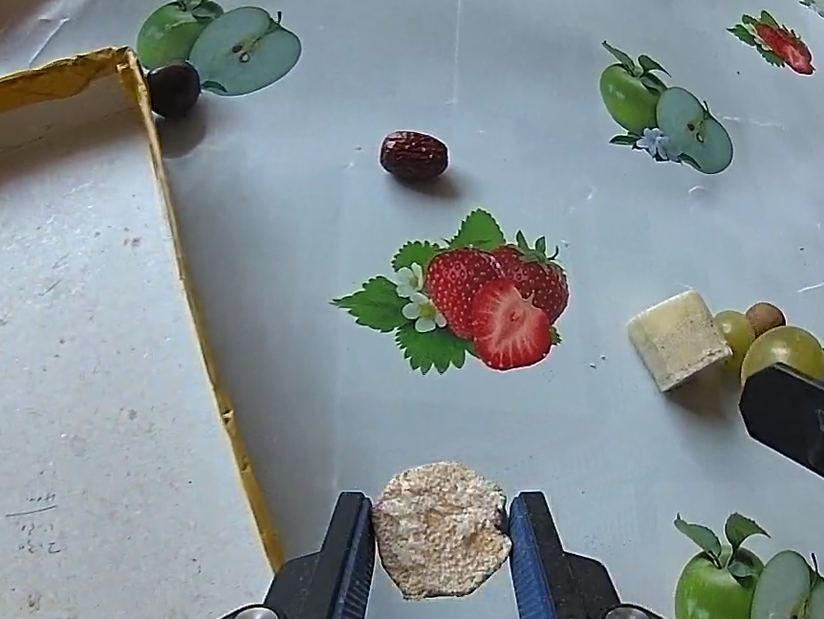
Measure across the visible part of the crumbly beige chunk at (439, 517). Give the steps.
True size ≈ 2.8 cm
Edges: (432, 464), (451, 595)
Size in the image = √((451 - 432)² + (595 - 464)²) = 132 px
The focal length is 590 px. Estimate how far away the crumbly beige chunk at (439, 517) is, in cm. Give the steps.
Distance from the camera = focal length × true size / size in the image = 590 × 2.8 / 132 = 12.5 cm
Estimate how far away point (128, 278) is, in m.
0.21
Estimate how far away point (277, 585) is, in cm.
9.1
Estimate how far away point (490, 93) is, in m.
0.28
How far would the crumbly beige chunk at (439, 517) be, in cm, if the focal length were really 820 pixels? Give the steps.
Distance from the camera = focal length × true size / size in the image = 820 × 2.8 / 132 = 17.4 cm
